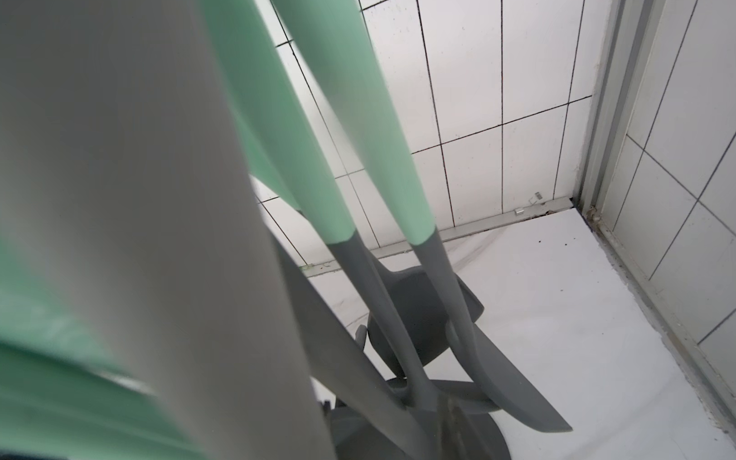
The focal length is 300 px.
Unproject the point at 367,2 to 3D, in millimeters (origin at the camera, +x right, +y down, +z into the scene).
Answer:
(1, -199, 295)

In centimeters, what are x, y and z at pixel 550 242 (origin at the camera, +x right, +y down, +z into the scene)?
(24.8, 1.6, 40.1)

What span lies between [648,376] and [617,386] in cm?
3.0

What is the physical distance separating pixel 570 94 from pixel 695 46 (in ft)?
0.360

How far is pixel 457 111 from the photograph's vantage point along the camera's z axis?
365 millimetres

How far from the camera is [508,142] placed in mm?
395

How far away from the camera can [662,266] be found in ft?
1.124

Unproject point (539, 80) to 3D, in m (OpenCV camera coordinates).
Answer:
(0.196, -0.157, 0.343)

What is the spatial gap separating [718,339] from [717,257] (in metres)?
0.085

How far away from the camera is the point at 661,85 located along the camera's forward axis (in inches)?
11.58

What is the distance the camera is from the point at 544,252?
39.6 cm

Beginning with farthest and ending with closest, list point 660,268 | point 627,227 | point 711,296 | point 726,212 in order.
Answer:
point 627,227, point 660,268, point 711,296, point 726,212

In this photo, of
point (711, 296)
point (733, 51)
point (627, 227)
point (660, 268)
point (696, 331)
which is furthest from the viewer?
point (627, 227)

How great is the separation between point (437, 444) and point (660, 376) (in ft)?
0.938

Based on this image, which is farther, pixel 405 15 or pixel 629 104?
pixel 629 104

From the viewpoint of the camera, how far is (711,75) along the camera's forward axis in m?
0.244

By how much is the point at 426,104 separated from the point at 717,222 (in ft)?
0.978

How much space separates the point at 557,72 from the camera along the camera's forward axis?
0.338m

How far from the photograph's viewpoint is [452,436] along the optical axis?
72mm

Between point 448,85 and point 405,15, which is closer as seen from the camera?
point 405,15

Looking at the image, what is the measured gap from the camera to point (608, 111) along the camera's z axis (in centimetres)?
34.1

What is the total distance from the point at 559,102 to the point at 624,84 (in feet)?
0.200

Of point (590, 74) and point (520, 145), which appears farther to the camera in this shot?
point (520, 145)
